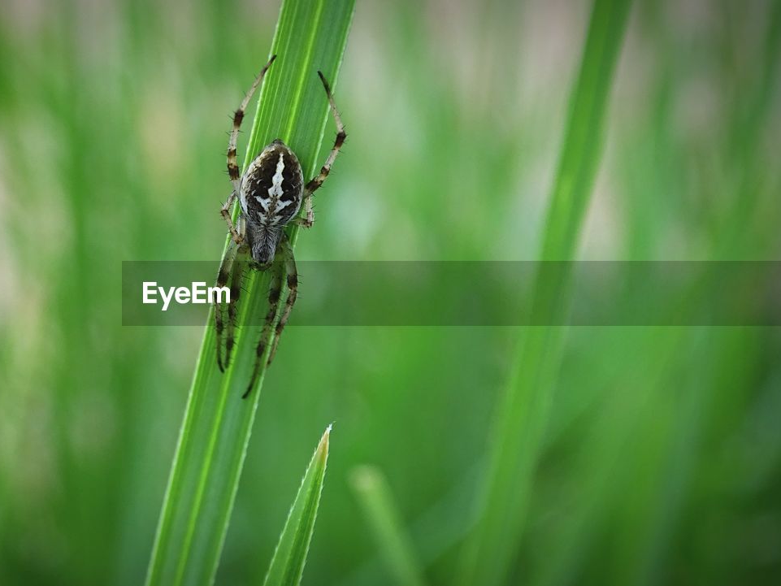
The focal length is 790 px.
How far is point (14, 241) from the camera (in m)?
0.085
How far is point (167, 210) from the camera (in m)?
0.085
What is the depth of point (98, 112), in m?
0.083
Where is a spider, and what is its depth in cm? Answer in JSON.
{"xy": [266, 227], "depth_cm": 6.3}
